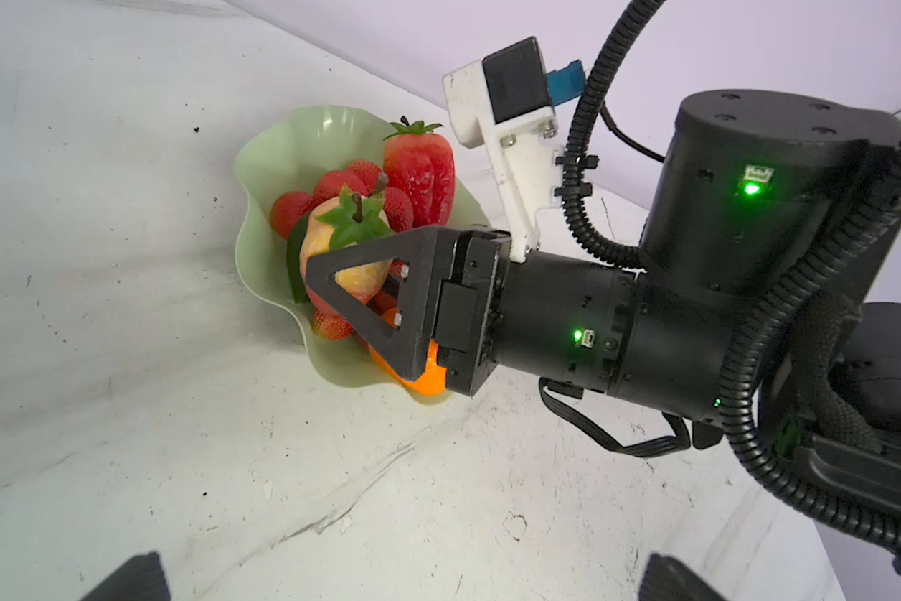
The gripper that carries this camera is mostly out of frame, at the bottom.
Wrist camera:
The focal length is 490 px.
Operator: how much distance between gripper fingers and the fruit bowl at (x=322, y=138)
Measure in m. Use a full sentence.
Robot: Distance from the claw tips to the fruit bowl at (x=322, y=138) is estimated at 0.353 metres.
